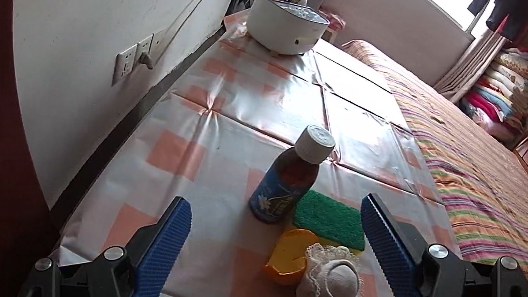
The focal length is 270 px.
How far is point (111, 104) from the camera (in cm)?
62.4
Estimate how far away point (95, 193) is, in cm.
20.3
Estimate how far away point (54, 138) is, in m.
0.397
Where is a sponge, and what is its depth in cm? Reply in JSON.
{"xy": [336, 222], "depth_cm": 27.7}
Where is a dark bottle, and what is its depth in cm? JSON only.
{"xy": [294, 170], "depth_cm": 23.6}
